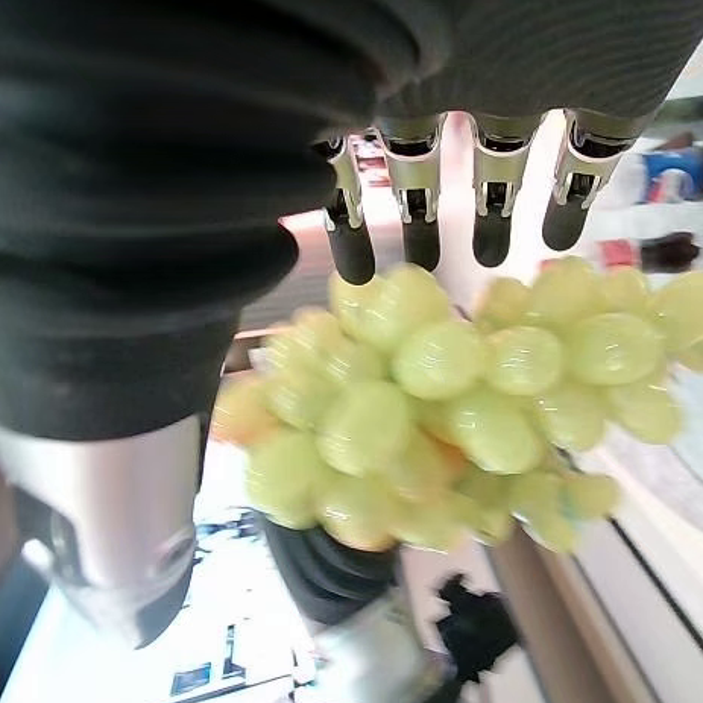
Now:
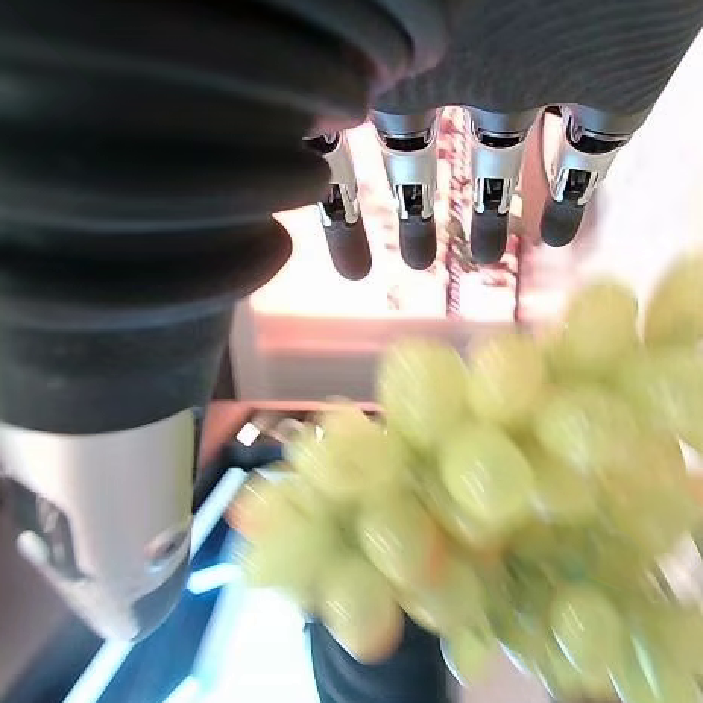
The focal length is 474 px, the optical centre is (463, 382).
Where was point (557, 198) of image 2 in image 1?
on the gripper
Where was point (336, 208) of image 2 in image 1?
on the gripper
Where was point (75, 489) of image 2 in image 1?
on the gripper
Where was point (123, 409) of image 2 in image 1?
on the gripper
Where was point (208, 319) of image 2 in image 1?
on the gripper
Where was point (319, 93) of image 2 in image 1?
on the gripper
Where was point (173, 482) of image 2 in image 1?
on the gripper
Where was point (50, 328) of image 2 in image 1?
on the gripper
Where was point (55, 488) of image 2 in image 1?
on the gripper
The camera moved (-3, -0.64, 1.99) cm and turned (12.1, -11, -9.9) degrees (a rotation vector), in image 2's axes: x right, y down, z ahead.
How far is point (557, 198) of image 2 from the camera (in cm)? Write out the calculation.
Same point in image 1: it moves with the camera, so can't triangulate
Depth by eye ≈ 17.6 cm
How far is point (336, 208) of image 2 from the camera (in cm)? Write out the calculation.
Same point in image 1: it moves with the camera, so can't triangulate
Depth by eye ≈ 16.9 cm
